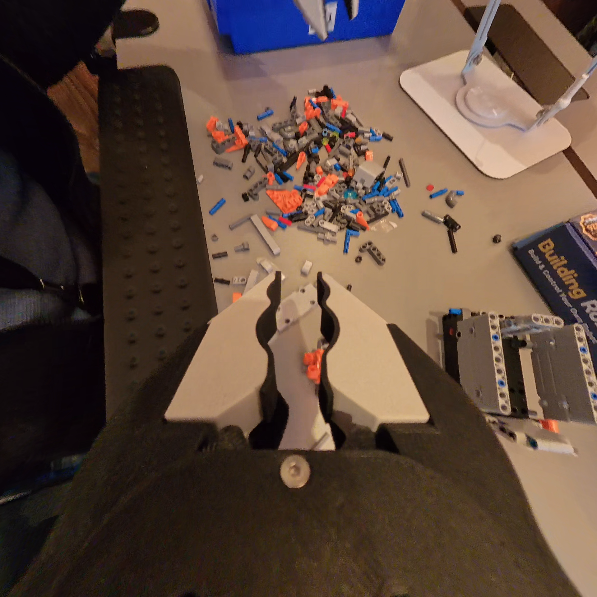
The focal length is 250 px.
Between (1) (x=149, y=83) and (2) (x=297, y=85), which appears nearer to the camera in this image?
(1) (x=149, y=83)

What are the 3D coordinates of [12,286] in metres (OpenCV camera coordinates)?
(-0.215, -0.009, 0.188)

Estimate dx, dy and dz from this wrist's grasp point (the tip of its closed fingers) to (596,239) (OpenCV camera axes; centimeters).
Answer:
(27.6, -4.0, 8.0)

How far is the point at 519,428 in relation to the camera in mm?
182

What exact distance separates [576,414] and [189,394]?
265mm

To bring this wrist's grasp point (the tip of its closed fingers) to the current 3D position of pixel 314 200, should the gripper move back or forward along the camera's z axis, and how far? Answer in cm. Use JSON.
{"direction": "forward", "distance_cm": 15.1}

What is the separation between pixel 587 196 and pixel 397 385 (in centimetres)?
46.3

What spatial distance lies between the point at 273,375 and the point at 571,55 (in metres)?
0.729

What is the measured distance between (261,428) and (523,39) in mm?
731

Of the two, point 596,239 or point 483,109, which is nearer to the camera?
point 596,239

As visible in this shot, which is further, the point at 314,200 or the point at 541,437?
the point at 314,200

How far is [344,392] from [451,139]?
0.421m

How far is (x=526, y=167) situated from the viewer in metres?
0.334

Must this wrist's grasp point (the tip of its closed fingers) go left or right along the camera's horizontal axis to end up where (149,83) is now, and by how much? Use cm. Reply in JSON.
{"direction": "left", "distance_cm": 19.1}

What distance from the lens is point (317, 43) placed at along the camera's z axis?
39.8cm

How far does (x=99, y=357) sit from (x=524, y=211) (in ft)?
1.678

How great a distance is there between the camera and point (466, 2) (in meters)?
0.458

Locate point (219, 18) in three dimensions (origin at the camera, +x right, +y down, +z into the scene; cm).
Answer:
(-10.5, -37.3, 33.4)

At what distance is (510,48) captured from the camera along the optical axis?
1.379 ft

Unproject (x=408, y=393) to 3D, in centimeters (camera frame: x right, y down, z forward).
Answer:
(3.0, 2.6, 6.9)

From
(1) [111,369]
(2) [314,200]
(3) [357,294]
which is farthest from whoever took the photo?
(2) [314,200]

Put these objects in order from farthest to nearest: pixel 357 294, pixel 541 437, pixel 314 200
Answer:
pixel 314 200, pixel 357 294, pixel 541 437

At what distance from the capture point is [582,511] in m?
0.215

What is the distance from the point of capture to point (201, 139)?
12.74 inches

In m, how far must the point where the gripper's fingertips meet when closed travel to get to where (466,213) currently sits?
0.276

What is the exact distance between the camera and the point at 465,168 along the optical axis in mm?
333

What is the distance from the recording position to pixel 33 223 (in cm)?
21.6
